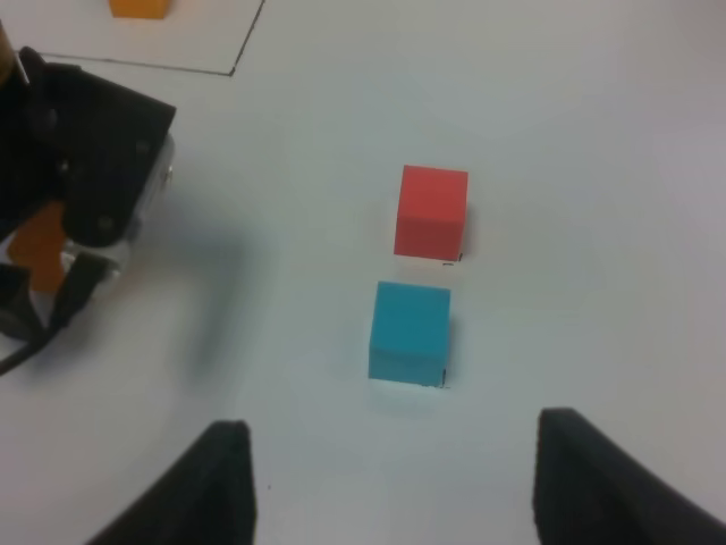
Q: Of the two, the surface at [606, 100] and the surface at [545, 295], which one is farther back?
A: The surface at [606, 100].
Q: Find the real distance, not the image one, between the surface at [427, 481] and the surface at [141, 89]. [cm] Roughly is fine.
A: Approximately 36 centimetres.
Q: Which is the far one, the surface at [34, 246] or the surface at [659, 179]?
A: The surface at [659, 179].
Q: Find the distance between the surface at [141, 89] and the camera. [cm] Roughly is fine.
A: Approximately 52 centimetres.
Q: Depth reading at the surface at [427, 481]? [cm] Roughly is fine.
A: Approximately 36 centimetres.
